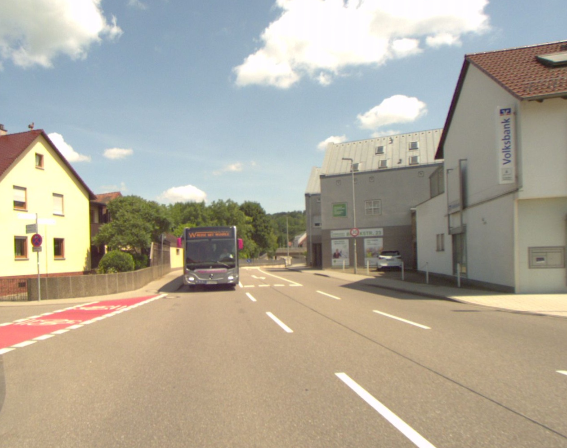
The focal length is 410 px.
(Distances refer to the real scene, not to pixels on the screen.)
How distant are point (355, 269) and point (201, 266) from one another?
21.5m

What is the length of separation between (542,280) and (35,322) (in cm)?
1562

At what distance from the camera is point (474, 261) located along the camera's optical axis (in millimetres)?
18854

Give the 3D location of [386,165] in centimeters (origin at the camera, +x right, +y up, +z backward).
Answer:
(839, 497, -3953)

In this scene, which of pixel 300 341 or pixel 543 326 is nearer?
pixel 300 341

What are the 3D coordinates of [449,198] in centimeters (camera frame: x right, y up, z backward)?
(757, 110, -2194)

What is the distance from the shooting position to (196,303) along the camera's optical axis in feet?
47.1

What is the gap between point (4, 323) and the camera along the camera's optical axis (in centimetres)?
1026

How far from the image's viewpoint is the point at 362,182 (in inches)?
1495

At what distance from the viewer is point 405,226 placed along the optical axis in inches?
1449

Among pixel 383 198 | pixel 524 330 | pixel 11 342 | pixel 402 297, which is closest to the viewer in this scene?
pixel 11 342

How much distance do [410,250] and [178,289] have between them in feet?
74.7

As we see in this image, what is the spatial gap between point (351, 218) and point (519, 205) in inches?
911

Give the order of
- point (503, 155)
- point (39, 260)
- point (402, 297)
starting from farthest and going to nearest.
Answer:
point (39, 260) > point (402, 297) > point (503, 155)

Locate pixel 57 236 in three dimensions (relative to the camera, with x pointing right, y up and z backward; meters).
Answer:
(-13.63, -0.69, -22.35)

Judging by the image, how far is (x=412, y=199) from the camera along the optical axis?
36.7m

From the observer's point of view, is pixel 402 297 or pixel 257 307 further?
pixel 402 297

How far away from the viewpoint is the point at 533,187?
14574 mm

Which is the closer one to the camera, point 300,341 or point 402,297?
point 300,341

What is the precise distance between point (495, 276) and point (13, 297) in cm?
2119

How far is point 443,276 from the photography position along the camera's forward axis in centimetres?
2432

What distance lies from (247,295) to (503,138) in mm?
10218

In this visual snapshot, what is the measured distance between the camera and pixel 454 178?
21321 millimetres
